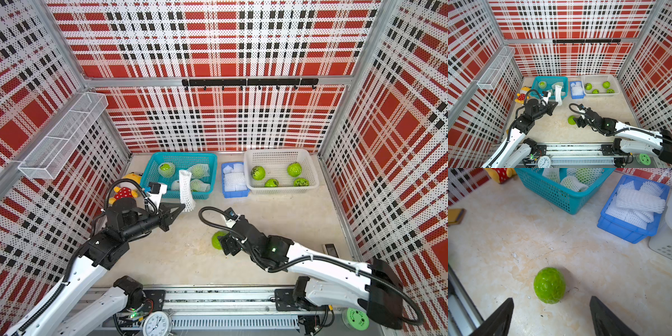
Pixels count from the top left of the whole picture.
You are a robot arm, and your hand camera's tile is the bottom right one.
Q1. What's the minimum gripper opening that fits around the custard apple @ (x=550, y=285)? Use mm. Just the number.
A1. 73

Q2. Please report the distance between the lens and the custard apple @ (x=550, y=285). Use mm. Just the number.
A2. 196

